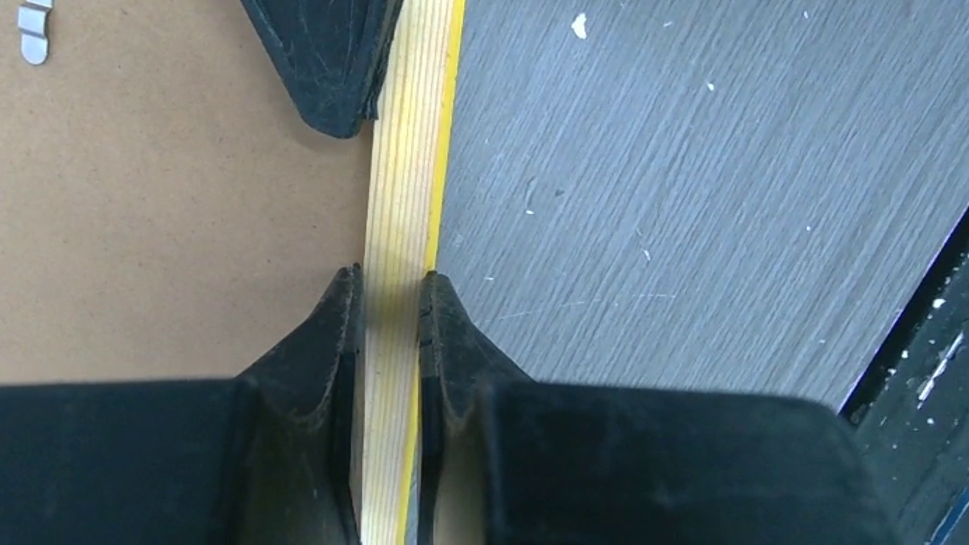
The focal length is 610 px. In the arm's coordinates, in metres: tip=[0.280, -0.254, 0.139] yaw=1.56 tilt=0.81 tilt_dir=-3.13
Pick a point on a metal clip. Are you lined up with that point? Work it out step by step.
Metal clip: at (34, 14)
Spot straight below the gripper: (389, 284)
Offset right in the image ≈ -0.090 m
Offset up in the image ≈ 0.068 m
Image right, in the arm's axes = (cos(yaw), sin(yaw)) = (cos(1.56), sin(1.56)) = (0.011, 1.000)
Image up, in the arm's axes = (-sin(yaw), cos(yaw)) = (-1.000, 0.011)
Move = offset right × image right + offset up × image up = -0.090 × (0.011, 1.000) + 0.068 × (-1.000, 0.011) = (-0.069, -0.089) m
Goal = tip + move = (0.280, -0.254) + (-0.069, -0.089) = (0.211, -0.343) m
Length of the move = √((-0.069)² + (-0.089)²) = 0.113 m
Lined up (within 0.02 m)? 0.113 ≥ 0.02, so no
